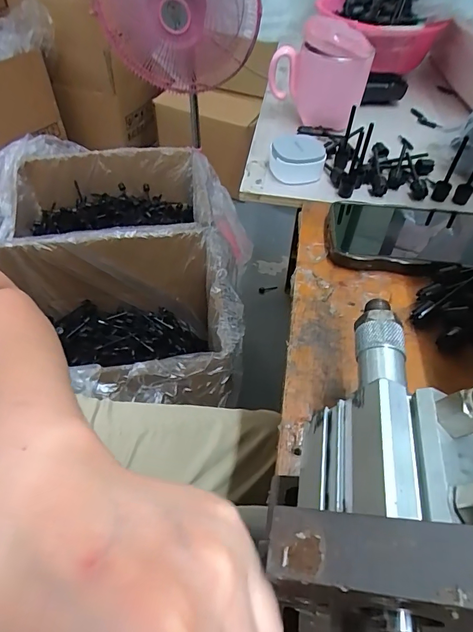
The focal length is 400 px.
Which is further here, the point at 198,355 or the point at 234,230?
the point at 234,230

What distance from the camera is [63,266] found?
0.786 metres

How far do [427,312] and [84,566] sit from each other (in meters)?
0.261

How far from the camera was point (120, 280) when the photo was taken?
81.5 cm

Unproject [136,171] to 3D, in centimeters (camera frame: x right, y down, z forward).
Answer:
(-24.6, -35.7, 99.0)

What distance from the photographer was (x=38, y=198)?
1000mm

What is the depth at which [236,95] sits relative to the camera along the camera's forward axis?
142.7cm

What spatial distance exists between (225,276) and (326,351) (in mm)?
418

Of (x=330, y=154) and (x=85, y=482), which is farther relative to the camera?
(x=330, y=154)

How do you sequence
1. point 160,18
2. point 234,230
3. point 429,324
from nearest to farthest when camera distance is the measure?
point 429,324 < point 160,18 < point 234,230

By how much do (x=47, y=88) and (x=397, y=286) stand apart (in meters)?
1.675

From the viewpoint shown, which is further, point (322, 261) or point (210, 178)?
point (210, 178)

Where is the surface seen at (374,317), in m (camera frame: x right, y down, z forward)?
(0.070, 0.001, 0.203)

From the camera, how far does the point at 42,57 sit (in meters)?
1.448

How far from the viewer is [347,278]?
12.67 inches

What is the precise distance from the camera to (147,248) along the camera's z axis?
30.39 inches

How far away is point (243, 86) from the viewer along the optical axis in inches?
54.50

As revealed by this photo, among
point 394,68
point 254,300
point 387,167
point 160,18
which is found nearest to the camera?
point 387,167

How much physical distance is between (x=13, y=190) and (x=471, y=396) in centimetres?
87.3

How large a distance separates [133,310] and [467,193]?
2.212 feet

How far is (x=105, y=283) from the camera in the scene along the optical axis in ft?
2.695

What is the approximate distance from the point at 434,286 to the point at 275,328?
93.1 cm

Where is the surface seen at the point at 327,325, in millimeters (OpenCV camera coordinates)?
(67, 7, 294)
